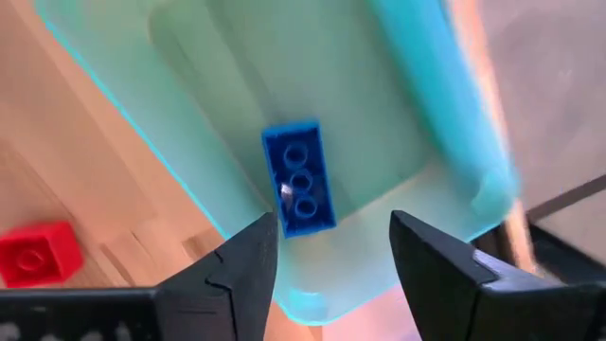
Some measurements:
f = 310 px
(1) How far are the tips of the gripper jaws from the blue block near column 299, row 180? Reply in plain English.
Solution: 7.5 cm from the fingertips.
